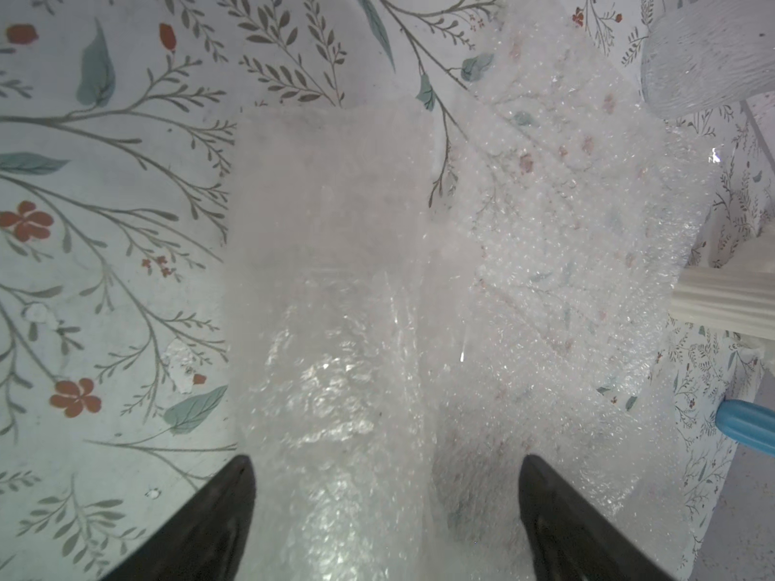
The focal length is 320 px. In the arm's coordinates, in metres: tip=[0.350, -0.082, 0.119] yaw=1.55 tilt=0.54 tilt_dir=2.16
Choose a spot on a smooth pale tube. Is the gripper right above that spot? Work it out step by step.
Smooth pale tube: pixel (725, 51)
Spot straight below the gripper: (309, 349)
Offset right in the picture ~ 0.321 m
Offset up in the picture ~ 0.193 m
Picture right, in the arm's axes = (cos(yaw), sin(yaw)) = (cos(1.55), sin(1.55)) = (0.021, 1.000)
Picture up, in the arm's axes = (-sin(yaw), cos(yaw)) = (-1.000, 0.021)
Move = offset right * picture right + offset up * picture up = 0.321 * (0.021, 1.000) + 0.193 * (-1.000, 0.021) = (-0.186, 0.325) m
New position = tip + move = (0.350, -0.082) + (-0.186, 0.325) = (0.164, 0.243) m
Distance to move = sqrt((-0.186)**2 + 0.325**2) = 0.374 m
Lined up (within 0.02 m)? 0.374 >= 0.02, so no
